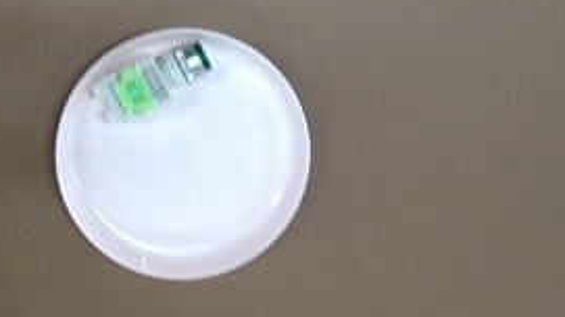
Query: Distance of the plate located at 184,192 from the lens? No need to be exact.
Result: 61cm from the camera.
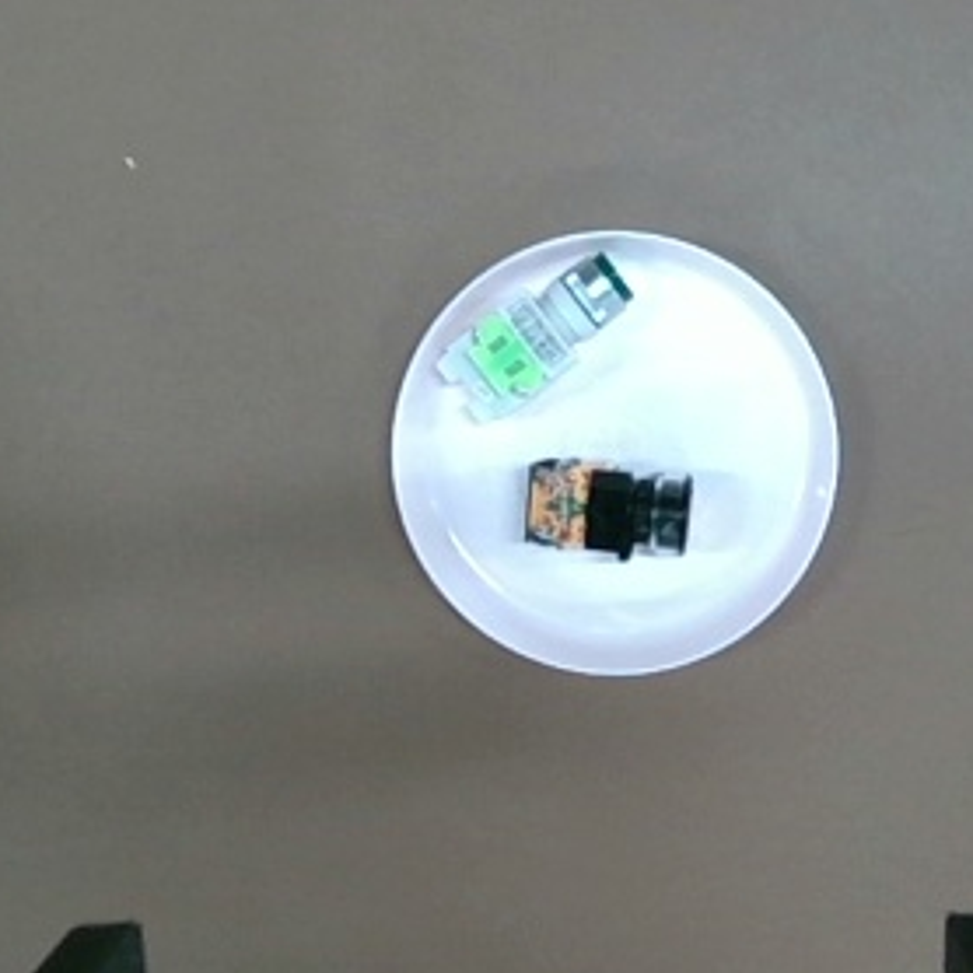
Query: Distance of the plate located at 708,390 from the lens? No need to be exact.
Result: 57cm from the camera.
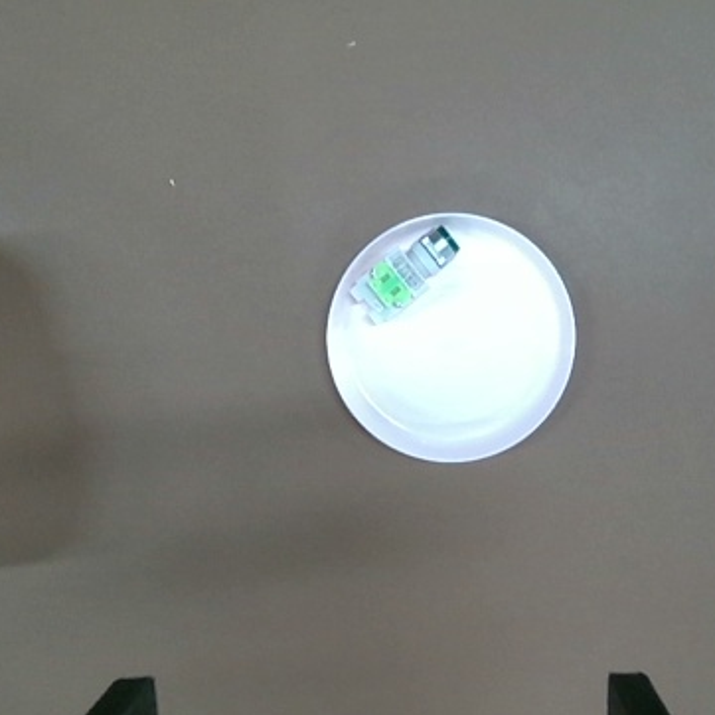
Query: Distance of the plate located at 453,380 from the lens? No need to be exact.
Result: 59cm from the camera.
